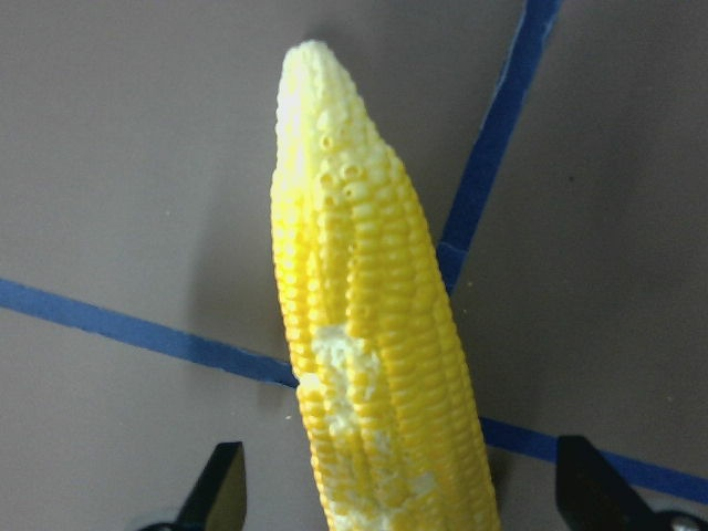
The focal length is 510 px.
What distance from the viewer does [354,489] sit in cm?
14.1

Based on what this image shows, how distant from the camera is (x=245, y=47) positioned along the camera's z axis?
15.5 centimetres

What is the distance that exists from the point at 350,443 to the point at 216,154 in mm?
97

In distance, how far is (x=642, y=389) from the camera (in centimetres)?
18.2

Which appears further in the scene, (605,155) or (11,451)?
(11,451)

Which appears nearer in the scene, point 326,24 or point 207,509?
point 207,509

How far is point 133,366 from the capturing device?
0.18m

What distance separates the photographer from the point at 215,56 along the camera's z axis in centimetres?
15.6

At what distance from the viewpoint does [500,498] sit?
0.634 ft

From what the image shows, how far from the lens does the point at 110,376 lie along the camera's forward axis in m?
0.18

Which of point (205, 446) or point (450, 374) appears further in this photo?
point (205, 446)

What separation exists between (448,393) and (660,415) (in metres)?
0.10

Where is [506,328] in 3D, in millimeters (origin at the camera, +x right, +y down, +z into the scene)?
(51, 21, 177)

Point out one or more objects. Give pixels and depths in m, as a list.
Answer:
- corn (370,364): 0.131 m

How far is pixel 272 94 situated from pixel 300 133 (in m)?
0.04

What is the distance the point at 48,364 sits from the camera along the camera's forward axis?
180 millimetres

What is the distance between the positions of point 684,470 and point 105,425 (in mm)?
213

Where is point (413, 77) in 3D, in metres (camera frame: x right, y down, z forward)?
(0.017, -0.058, 0.157)
